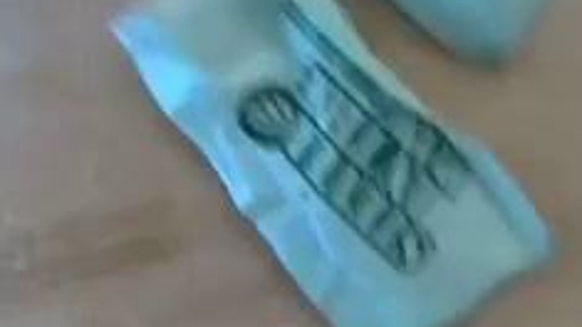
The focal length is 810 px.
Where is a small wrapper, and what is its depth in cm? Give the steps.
Position in the image: (390, 211)
Endpoints: (240, 210), (402, 84)
Apparent size = √((402 − 240)² + (210 − 84)²) = 205 px
Real size ≈ 2.8 cm
Depth = focal length × real size ÷ apparent size = 810 × 2.8 ÷ 205 = 11.1 cm
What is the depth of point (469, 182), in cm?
11.2
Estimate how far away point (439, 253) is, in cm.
11.5
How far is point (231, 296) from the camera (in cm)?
11.7
